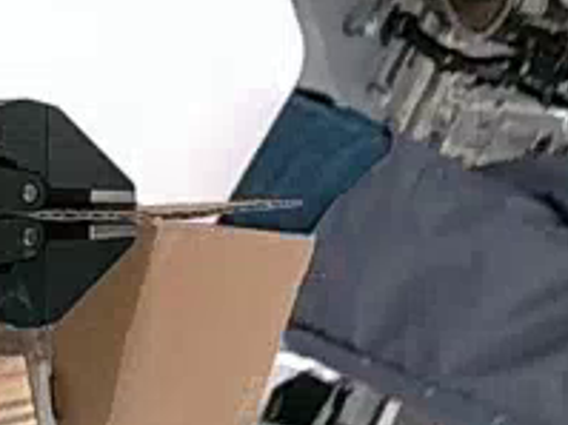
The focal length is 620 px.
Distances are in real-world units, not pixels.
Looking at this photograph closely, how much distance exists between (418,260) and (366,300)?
0.257 ft

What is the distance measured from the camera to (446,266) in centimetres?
68.1

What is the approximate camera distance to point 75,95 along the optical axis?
398 mm

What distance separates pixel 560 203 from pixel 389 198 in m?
0.204

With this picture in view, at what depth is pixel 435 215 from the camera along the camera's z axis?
69.7 centimetres

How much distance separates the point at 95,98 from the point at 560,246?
0.508m

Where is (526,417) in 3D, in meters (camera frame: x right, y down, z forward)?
(0.271, 0.231, 0.656)

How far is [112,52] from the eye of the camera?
0.413 m

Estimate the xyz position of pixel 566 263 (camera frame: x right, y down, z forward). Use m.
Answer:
(0.317, 0.058, 0.655)

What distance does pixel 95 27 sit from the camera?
1.291ft

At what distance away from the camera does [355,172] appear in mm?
729

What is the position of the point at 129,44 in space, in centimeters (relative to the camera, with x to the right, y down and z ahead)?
(-9.8, -11.0, 42.3)

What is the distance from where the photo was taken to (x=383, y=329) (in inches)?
28.12

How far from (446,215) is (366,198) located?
96mm

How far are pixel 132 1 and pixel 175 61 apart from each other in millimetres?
65

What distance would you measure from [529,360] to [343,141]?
1.079ft

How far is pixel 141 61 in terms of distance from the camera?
17.23 inches

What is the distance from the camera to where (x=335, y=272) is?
73.4 centimetres
